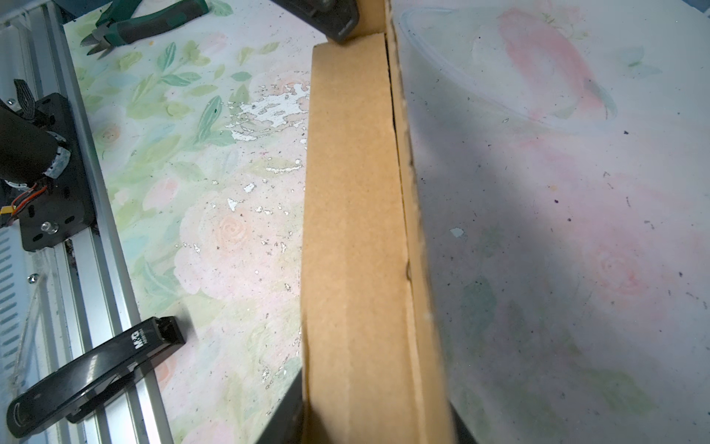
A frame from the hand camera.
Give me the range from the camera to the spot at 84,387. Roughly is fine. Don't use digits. nineteen centimetres
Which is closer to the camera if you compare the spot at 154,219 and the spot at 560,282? the spot at 560,282
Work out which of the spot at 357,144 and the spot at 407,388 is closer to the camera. the spot at 407,388
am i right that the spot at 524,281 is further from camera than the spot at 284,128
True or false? false
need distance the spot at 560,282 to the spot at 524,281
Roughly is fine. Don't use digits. three centimetres
